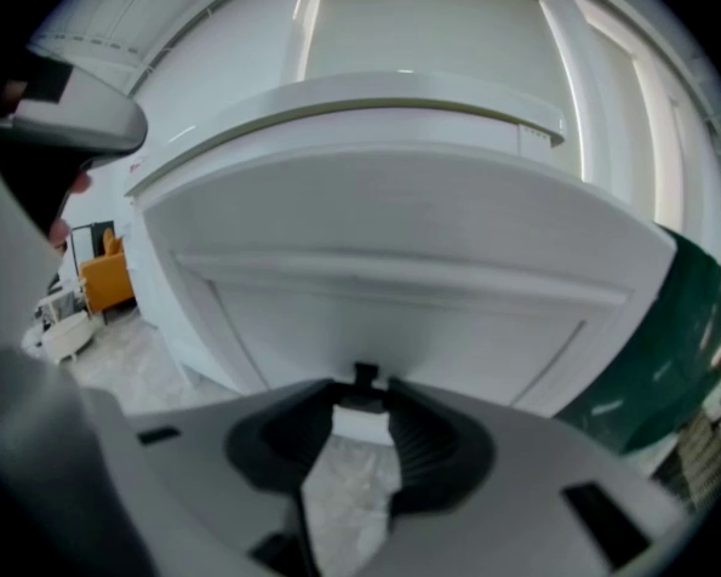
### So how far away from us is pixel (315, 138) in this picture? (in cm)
Roughly 20.4 centimetres from the viewpoint.

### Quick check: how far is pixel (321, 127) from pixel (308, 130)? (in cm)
Approximately 2.0 centimetres.

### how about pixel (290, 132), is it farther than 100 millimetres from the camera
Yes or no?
Yes

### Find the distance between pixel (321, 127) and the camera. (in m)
About 0.197 metres from the camera.

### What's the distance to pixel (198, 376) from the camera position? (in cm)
The depth is 60.8 centimetres.

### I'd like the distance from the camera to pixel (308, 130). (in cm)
20.1 centimetres or so.

